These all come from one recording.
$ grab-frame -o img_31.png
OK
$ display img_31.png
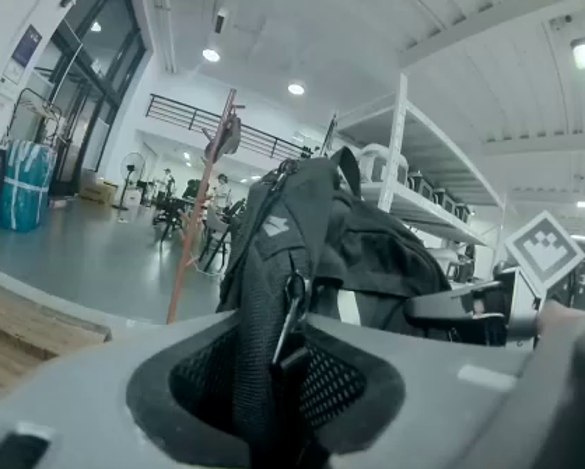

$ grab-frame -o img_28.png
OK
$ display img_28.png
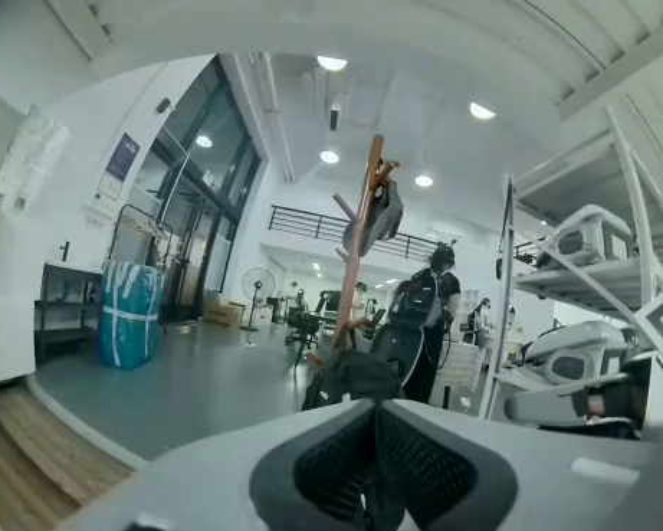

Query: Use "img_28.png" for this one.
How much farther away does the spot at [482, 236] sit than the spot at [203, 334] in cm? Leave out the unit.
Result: 257
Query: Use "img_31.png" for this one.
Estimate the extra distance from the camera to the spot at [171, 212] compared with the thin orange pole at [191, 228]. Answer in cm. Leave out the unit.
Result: 272
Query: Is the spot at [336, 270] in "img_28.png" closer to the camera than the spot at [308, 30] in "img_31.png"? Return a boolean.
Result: false
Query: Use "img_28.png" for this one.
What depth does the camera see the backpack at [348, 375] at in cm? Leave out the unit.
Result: 43
